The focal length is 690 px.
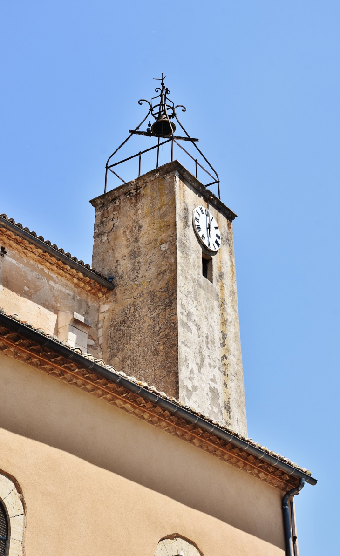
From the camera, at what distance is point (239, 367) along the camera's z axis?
14445 millimetres

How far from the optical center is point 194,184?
15.1 m

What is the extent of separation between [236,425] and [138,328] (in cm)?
271

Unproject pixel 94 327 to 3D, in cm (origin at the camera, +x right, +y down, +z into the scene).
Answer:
(-150, 99, 1374)

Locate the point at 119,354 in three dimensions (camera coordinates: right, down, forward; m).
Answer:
(-0.96, 1.47, 13.28)

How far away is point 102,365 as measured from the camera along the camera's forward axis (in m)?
7.67

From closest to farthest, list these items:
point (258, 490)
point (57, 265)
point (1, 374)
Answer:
point (1, 374)
point (258, 490)
point (57, 265)

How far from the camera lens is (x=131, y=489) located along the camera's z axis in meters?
7.92

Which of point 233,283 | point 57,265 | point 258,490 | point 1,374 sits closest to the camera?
point 1,374

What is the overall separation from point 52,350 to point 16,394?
1.89ft

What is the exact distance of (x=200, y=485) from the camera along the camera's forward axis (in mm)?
8961

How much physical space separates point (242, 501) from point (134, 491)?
86.7 inches

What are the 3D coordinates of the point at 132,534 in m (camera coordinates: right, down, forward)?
(-0.42, 2.85, 7.68)

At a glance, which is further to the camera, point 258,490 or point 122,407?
point 258,490

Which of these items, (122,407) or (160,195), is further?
(160,195)

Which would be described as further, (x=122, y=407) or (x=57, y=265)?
(x=57, y=265)

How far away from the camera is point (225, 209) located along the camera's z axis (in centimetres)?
1612

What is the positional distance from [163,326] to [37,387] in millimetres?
5779

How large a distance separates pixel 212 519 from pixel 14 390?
133 inches

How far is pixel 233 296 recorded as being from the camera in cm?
1513

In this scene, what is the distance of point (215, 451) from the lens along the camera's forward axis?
9.36 m

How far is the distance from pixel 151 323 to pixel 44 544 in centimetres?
677

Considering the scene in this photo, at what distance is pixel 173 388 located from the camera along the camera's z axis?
479 inches
